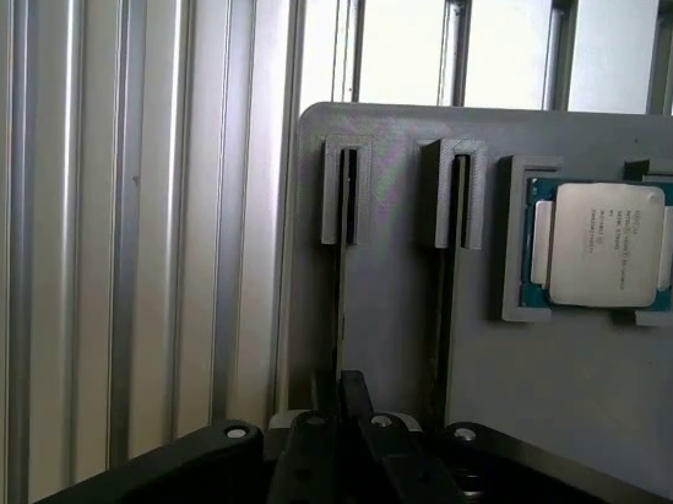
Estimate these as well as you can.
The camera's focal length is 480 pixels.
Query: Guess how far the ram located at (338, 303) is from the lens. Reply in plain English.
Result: In camera coordinates, the ram located at (338, 303) has a depth of 174 millimeters.
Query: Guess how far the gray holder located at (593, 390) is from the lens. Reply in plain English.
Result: In camera coordinates, the gray holder located at (593, 390) has a depth of 181 millimeters.
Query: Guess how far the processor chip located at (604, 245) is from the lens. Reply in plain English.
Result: In camera coordinates, the processor chip located at (604, 245) has a depth of 164 millimeters.
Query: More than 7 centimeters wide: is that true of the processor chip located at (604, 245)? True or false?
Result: false
